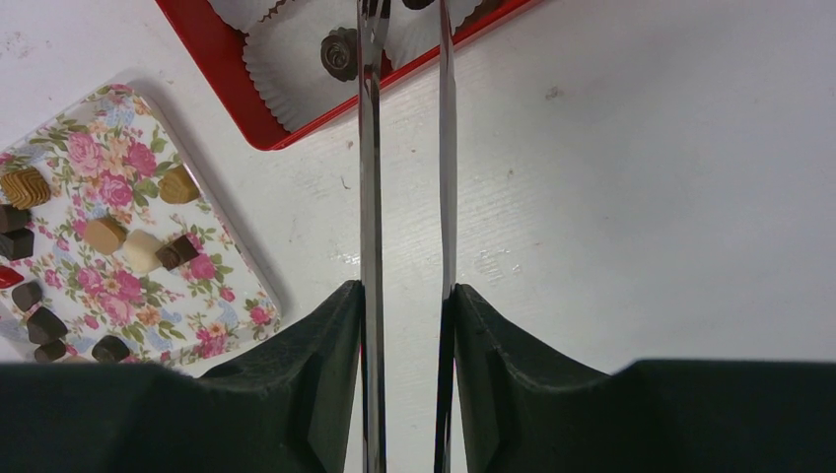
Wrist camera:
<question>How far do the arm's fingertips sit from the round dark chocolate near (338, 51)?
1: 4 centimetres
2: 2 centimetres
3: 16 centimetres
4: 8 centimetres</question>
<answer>3: 16 centimetres</answer>
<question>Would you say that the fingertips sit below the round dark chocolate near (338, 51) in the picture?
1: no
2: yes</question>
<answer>2: yes</answer>
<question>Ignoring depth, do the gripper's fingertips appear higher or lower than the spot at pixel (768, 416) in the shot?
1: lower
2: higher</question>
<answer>2: higher</answer>
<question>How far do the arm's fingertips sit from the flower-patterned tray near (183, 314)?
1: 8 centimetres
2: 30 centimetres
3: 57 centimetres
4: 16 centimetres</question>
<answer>2: 30 centimetres</answer>
